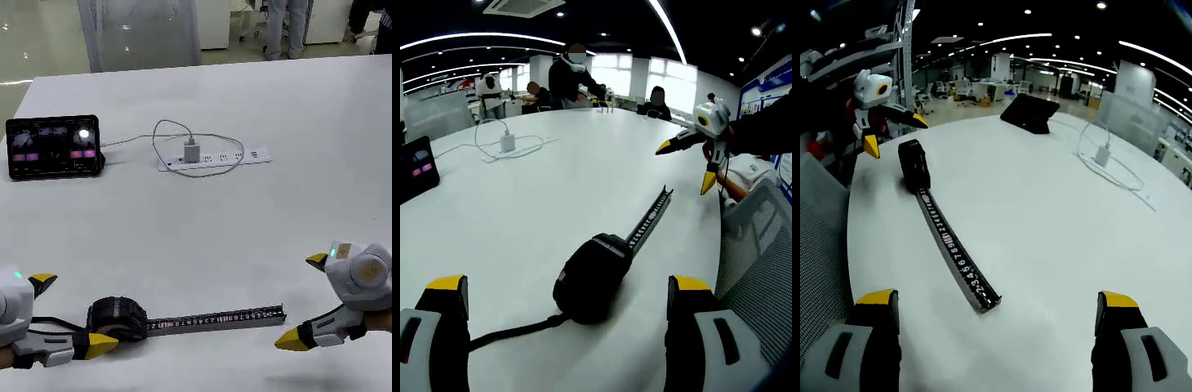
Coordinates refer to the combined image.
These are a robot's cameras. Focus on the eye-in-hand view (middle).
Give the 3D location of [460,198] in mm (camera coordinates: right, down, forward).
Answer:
(-276, 5, 275)

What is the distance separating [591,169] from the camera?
0.438 metres

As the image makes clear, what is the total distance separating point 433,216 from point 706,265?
19.74 inches

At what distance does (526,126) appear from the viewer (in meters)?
0.774

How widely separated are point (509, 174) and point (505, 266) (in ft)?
0.829

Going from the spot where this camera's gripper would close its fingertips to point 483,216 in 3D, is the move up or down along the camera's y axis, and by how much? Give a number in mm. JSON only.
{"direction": "up", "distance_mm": 24}

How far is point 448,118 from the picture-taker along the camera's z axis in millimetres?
685

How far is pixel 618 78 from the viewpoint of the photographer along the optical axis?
197.04 inches

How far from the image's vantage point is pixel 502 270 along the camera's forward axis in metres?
0.182

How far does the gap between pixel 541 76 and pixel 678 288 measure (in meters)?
6.833

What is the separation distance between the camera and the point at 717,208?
1.214ft

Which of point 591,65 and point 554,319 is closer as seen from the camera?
point 554,319

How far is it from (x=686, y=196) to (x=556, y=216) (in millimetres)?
315

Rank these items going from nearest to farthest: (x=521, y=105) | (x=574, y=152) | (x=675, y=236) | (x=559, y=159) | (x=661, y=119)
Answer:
1. (x=675, y=236)
2. (x=559, y=159)
3. (x=574, y=152)
4. (x=661, y=119)
5. (x=521, y=105)

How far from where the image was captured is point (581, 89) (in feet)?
4.235

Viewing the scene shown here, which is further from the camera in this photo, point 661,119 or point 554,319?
point 661,119

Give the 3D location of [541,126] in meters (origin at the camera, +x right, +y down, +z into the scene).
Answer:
(-0.263, -0.342, 0.769)

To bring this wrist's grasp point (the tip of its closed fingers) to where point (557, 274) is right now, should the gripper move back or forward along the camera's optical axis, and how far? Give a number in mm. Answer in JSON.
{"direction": "forward", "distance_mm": 82}

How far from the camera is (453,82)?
3.649 m

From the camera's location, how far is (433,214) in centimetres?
22.1

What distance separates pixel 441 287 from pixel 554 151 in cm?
49.8

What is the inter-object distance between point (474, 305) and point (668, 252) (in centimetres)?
28.3

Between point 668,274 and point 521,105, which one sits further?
point 521,105

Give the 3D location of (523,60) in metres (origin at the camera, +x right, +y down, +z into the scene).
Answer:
(-2.593, -5.276, 4.685)

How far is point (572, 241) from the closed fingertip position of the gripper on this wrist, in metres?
0.132

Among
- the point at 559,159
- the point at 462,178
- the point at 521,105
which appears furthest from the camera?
the point at 521,105

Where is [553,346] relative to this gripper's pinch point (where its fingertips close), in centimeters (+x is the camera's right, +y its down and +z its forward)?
(-2.6, 9.1, 0.6)
